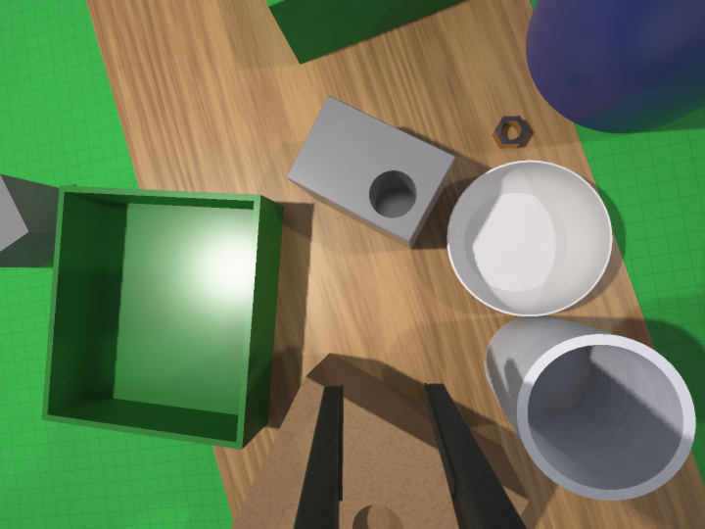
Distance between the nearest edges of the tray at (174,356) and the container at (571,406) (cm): 13
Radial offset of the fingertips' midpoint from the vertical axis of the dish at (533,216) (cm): 9
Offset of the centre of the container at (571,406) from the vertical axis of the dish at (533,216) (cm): 7
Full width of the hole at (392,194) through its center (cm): 2
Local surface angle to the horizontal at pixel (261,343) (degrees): 90
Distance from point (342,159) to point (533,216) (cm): 12
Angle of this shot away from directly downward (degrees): 9
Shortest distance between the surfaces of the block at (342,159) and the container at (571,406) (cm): 7
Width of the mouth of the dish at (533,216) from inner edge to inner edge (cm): 8
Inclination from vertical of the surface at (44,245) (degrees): 0
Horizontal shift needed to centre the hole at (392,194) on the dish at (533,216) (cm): 7
